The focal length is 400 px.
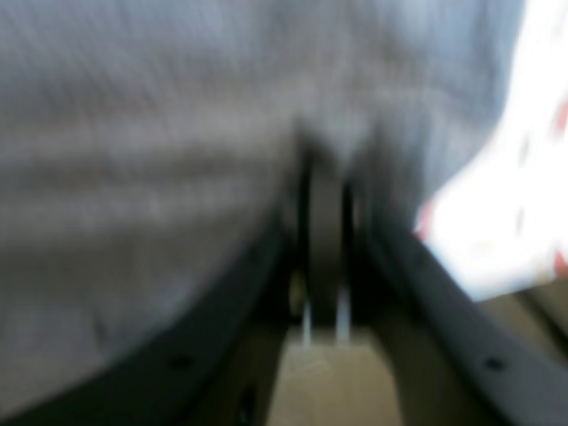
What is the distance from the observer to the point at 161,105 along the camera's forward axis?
13.1 cm

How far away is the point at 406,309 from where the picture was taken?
70 mm

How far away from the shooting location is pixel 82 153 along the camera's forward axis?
0.449 ft

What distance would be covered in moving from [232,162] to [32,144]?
6.3 centimetres

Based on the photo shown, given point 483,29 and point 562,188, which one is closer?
point 483,29

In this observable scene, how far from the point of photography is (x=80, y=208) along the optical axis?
14.2cm

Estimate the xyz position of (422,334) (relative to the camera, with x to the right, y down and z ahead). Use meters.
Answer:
(0.024, 0.021, 0.065)

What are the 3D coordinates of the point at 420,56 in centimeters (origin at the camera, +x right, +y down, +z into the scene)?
(4.3, -5.0, 12.1)

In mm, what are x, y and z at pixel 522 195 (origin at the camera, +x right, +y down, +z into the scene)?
(98, -7, 151)

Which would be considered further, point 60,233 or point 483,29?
point 60,233

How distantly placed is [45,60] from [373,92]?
0.100 metres

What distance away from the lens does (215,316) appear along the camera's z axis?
2.72 inches

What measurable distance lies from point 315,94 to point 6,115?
3.78 inches

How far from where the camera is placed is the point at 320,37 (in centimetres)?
12.2

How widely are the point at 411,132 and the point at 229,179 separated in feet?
0.205

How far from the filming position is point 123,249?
5.79 inches

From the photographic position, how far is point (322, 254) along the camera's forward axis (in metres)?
0.092

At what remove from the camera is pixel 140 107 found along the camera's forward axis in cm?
13.2

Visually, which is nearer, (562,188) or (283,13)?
(283,13)

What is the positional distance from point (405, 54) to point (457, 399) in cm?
10.3

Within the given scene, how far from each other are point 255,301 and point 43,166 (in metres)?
0.103
